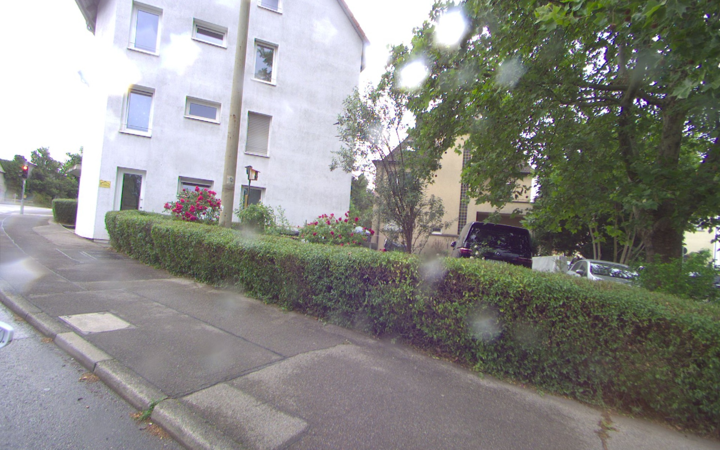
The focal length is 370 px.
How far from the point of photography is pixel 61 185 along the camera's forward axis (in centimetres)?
6515

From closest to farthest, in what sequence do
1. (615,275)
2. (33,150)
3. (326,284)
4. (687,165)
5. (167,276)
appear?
(326,284) → (687,165) → (167,276) → (615,275) → (33,150)

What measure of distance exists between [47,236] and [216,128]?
6579 mm

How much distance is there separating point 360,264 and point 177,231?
4583 mm

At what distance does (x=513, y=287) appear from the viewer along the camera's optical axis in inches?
144

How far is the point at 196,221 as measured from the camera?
9.58 m

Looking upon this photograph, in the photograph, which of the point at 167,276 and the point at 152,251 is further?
the point at 152,251

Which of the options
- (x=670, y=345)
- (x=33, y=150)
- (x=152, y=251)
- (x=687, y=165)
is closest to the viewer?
(x=670, y=345)

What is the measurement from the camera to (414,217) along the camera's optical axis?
777 cm

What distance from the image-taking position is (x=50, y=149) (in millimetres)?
64354

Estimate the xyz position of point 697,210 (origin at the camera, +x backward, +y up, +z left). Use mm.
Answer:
(-7051, 457, -6403)

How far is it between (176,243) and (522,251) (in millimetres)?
7939

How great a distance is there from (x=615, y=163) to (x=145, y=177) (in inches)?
532

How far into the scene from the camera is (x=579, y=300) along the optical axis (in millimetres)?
3358

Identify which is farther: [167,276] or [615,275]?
[615,275]

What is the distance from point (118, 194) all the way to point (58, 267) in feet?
19.5

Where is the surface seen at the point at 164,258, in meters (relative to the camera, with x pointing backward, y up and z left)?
(-8.06, -0.50, 4.29)

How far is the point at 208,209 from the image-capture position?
9.75 meters

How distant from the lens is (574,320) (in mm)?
3355

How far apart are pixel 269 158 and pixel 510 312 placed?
40.1 ft

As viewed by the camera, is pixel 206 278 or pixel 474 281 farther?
pixel 206 278

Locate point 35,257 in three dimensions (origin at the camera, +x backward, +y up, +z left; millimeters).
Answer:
(-8336, -482, 7347)

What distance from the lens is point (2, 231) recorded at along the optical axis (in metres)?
12.3
